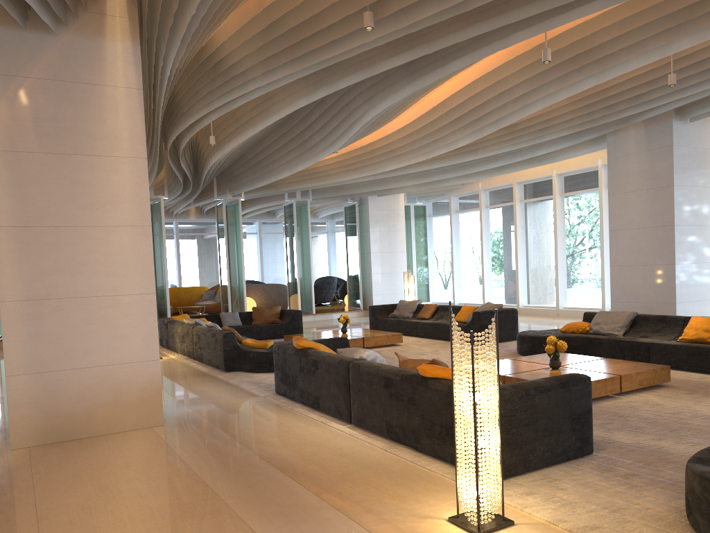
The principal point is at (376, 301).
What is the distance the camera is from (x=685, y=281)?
994cm

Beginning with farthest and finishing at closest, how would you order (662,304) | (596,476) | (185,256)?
(185,256), (662,304), (596,476)

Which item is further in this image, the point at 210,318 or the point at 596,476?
the point at 210,318

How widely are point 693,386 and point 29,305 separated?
6.41m

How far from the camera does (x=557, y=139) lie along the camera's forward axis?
37.9 feet

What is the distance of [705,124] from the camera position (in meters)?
10.1

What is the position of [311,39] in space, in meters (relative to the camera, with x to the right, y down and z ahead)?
(-0.64, -2.60, 6.10)

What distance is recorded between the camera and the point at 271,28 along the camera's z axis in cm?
621

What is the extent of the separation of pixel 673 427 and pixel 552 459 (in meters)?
1.46

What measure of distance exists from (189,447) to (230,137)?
21.0 feet

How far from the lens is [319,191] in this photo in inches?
690

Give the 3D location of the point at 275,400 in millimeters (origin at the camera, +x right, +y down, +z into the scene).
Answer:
(-1087, 1065, 6640)

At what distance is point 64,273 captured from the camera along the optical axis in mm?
5356

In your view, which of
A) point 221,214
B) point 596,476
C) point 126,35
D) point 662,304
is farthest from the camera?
point 221,214

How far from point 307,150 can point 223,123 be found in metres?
2.30

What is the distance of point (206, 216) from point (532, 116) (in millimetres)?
14737

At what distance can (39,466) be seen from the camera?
4691 millimetres

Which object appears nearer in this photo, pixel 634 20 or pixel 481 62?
pixel 634 20

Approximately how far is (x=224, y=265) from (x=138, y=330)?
36.2 feet

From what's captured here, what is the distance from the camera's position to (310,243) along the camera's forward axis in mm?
17342

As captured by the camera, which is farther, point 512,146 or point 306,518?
point 512,146

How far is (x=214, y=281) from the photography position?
23395mm

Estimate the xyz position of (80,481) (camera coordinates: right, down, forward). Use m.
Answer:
(-2.07, 1.25, 4.29)
